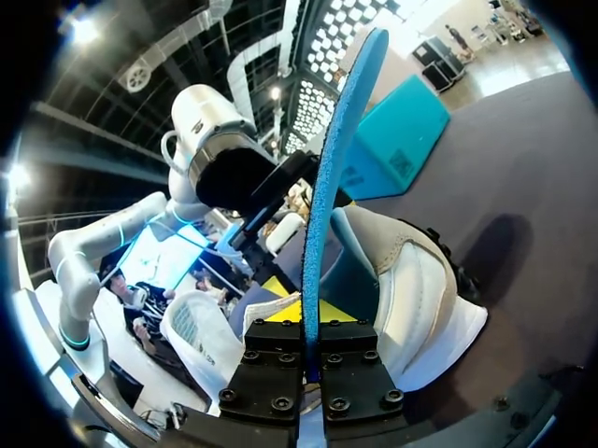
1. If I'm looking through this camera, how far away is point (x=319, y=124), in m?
about 6.775 meters
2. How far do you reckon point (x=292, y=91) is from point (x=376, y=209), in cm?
about 783.0 centimeters
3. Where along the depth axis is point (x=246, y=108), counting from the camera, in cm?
about 588.1 centimeters
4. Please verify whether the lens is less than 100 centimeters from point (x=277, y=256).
yep
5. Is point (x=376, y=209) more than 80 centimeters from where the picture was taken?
nope
